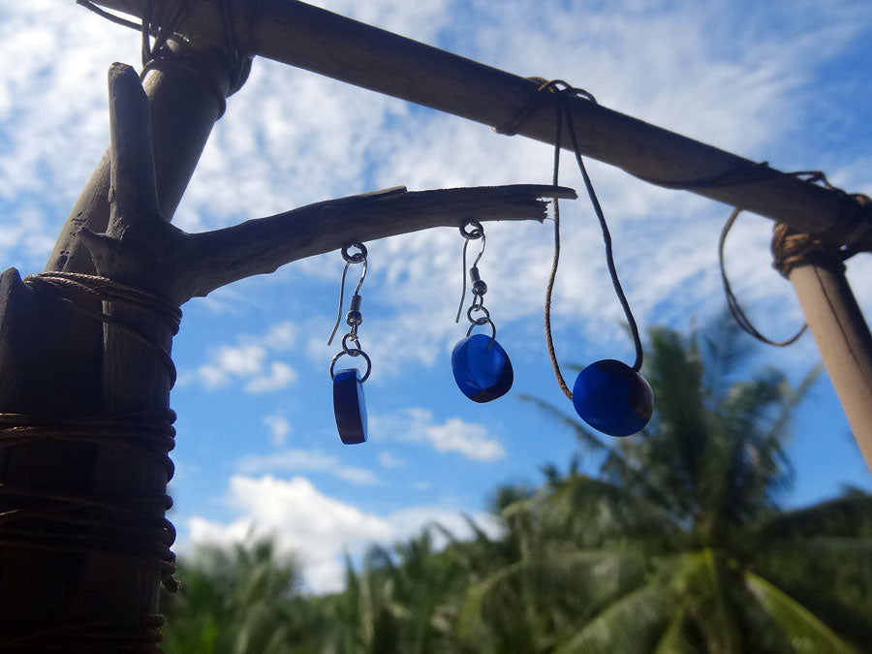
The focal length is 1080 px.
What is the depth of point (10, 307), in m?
0.226
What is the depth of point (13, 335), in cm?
22.5
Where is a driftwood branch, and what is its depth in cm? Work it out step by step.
Pixel: (261, 238)
Opposite edges: (82, 231), (575, 196)
Size in the image = sqrt((575 - 82)**2 + (231 - 196)**2) = 494 px
True size ~ 10.8 cm
Depth = focal length * true size / size in the image = 1080 * 10.8 / 494 = 23.6 cm
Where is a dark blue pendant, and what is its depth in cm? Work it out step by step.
Pixel: (612, 398)
Opposite edges: (577, 377), (650, 419)
Size in the image = sqrt((650 - 577)**2 + (419 - 377)**2) = 84 px
True size ~ 2.0 cm
Depth = focal length * true size / size in the image = 1080 * 2.0 / 84 = 25.7 cm
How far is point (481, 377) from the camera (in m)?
0.271
